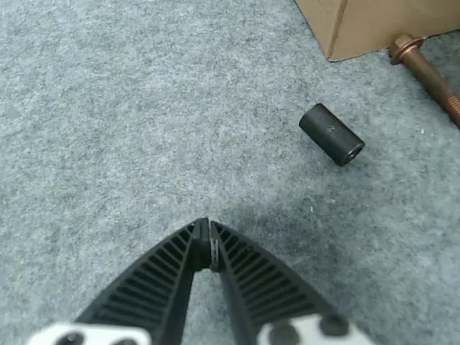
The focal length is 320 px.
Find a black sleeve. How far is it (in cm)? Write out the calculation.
Location: (332, 135)
Edges: (318, 146), (342, 122)
Span in the image = √((342 − 318)² + (146 − 122)²) = 34 px
True span ≈ 1.8 cm
Depth = focal length × true span ÷ span in the image = 320 × 1.8 ÷ 34 = 16.9 cm
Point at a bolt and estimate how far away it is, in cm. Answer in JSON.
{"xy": [428, 75], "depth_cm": 19.3}
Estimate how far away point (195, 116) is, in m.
0.203
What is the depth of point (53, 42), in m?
0.238
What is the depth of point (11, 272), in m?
0.170
